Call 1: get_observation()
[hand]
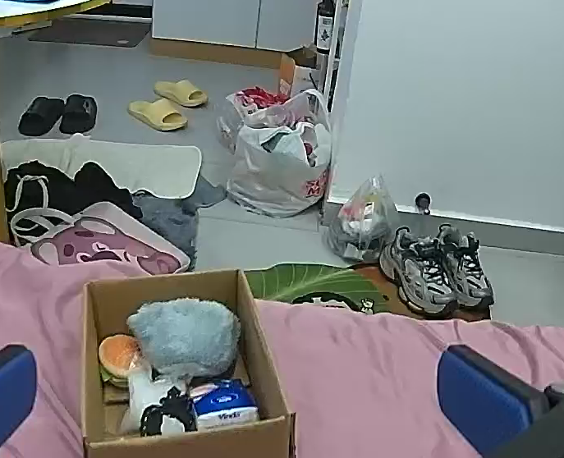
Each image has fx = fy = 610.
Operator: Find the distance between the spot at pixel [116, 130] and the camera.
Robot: approximately 2.05 metres
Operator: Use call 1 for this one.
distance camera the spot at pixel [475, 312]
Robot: approximately 1.45 metres
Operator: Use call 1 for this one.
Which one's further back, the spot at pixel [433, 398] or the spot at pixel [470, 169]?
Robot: the spot at pixel [470, 169]
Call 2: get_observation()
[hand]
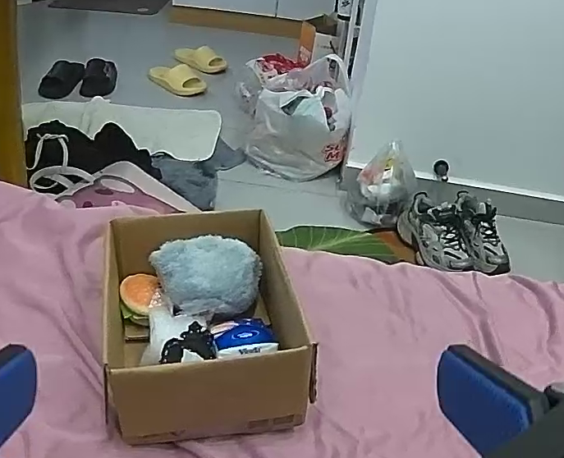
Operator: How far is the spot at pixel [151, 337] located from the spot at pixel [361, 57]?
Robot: approximately 1.22 metres
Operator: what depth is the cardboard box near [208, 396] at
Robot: approximately 0.44 metres
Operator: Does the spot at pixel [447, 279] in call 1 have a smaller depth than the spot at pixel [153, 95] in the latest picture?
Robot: yep
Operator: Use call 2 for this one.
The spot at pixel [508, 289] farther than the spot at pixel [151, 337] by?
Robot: approximately 0.17 metres
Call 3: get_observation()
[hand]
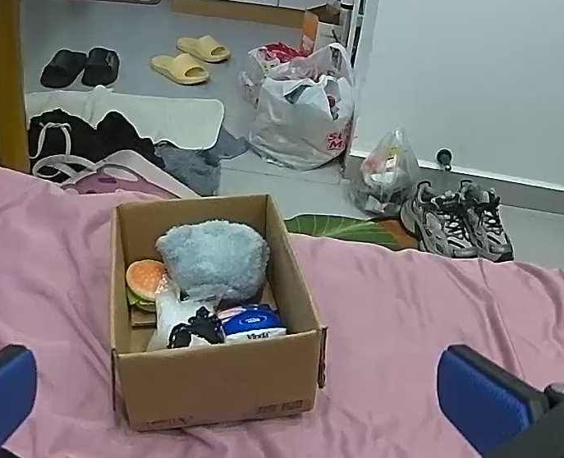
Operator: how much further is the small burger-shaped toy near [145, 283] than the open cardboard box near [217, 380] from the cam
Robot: approximately 0.12 metres
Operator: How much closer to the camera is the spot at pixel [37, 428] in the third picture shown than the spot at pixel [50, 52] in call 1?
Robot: 2.22 metres
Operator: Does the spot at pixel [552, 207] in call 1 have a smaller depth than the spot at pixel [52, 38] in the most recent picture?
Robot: yep
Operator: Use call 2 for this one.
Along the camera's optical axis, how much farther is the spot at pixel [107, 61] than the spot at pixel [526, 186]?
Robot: approximately 0.40 metres
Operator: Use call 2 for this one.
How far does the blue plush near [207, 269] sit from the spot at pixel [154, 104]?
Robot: approximately 1.56 metres
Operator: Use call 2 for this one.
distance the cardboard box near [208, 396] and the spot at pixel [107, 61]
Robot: approximately 1.87 metres
